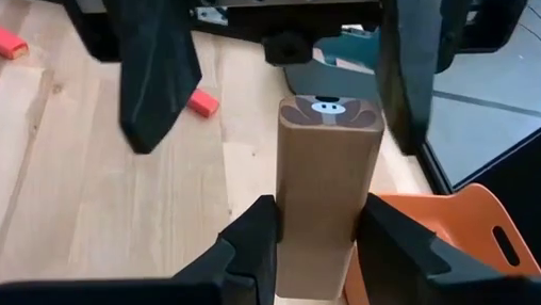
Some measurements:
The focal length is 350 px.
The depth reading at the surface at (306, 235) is 10.1 cm.
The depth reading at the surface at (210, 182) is 37.4 cm.
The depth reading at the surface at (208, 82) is 46.5 cm.
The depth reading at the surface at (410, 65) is 8.8 cm.
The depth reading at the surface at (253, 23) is 15.0 cm.
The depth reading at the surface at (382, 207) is 9.2 cm.
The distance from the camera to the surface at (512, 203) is 135.4 cm.
